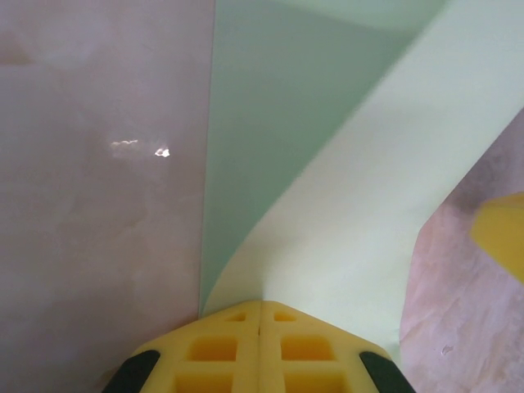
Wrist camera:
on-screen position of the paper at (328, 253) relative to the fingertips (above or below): Above.
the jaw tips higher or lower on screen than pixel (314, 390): Higher.
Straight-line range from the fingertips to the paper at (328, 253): 1.2 inches.
